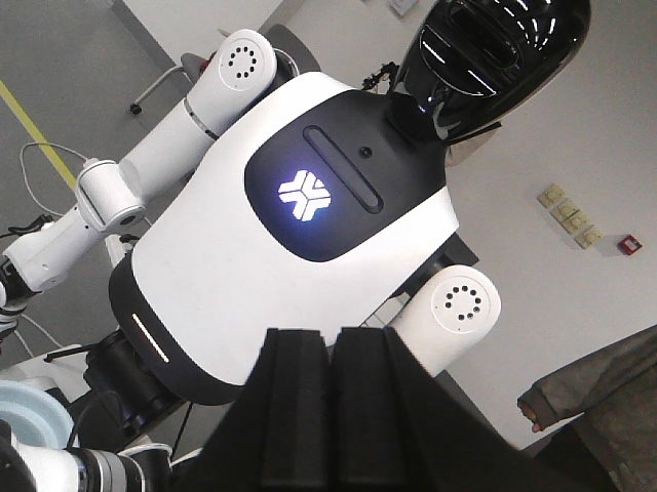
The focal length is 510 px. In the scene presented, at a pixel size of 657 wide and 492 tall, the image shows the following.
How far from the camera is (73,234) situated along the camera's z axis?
81.6cm

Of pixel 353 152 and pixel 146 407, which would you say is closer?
pixel 353 152

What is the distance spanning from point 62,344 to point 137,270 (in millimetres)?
1144

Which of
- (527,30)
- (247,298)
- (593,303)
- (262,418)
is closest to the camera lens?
(262,418)

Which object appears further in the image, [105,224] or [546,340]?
[546,340]

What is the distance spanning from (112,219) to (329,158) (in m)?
0.381

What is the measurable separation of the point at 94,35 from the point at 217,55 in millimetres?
3238

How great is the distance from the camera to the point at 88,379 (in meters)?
0.780

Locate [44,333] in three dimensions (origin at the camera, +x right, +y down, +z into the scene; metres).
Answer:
(-0.874, 0.325, 1.576)

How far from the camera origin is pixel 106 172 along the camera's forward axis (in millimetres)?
787

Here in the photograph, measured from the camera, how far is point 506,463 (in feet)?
0.242

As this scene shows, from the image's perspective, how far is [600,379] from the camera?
4.778ft

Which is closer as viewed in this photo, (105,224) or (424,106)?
(424,106)

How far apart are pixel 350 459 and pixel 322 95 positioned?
23.73 inches

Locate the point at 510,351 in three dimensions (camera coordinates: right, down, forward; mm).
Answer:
(1215, 811, 3359)

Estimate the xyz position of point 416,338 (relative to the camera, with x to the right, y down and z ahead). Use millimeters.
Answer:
(112, 138, 634)

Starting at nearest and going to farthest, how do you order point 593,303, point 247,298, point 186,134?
point 247,298
point 186,134
point 593,303

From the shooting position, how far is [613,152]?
2988 mm

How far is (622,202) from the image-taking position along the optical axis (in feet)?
9.837

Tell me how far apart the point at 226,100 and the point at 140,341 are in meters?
0.345

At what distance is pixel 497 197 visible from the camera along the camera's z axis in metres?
3.263

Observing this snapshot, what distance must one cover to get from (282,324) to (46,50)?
9.422 ft

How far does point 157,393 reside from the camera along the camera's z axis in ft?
2.514
